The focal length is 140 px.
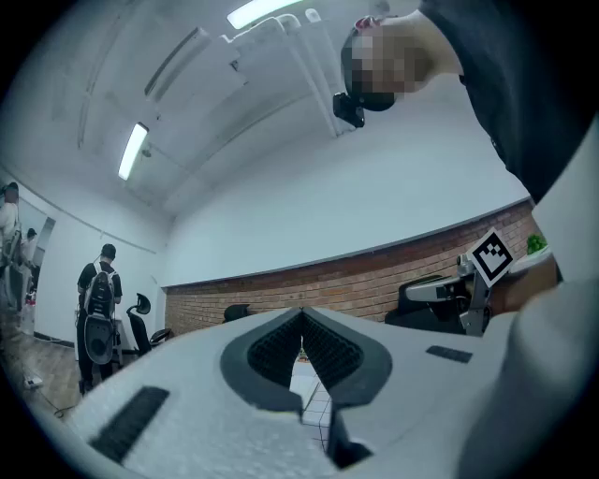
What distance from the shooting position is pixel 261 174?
5.888 feet

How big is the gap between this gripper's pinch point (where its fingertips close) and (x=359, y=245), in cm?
90.6

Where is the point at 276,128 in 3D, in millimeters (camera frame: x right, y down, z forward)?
(-317, -1533, 1658)

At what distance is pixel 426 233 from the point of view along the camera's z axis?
0.76 meters

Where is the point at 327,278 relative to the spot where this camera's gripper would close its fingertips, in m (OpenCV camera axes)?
(0.210, 0.261, 0.959)

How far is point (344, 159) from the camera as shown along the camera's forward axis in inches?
50.40

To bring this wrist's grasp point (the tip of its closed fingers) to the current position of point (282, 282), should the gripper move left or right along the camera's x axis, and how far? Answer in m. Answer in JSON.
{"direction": "left", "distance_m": 0.162}

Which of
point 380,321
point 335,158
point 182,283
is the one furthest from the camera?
point 182,283

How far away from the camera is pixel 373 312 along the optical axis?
32.68 inches

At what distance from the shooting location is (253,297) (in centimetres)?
128.9

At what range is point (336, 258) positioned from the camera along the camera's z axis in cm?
98.4

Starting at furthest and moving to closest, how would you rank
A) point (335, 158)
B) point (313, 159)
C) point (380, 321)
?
point (313, 159), point (335, 158), point (380, 321)

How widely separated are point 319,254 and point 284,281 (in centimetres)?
42.9

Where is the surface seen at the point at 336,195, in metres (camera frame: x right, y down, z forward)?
(0.317, -0.364, 1.156)

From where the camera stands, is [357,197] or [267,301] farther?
[267,301]

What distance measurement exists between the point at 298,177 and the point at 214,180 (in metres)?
1.81

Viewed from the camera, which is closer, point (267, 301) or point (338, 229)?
point (338, 229)

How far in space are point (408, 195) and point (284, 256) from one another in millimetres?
1090

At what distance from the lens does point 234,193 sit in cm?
191.8

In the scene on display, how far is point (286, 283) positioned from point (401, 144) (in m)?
1.76

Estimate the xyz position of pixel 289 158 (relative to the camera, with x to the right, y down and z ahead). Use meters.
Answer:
(-0.125, -1.035, 1.675)

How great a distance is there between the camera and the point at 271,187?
5.155 ft

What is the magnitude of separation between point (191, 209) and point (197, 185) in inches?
23.16

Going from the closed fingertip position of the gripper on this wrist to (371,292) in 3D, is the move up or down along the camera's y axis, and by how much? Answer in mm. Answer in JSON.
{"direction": "down", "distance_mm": 328}

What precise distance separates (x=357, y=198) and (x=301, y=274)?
77.6 centimetres

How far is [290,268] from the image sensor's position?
1106mm

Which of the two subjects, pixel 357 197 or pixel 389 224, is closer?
pixel 389 224
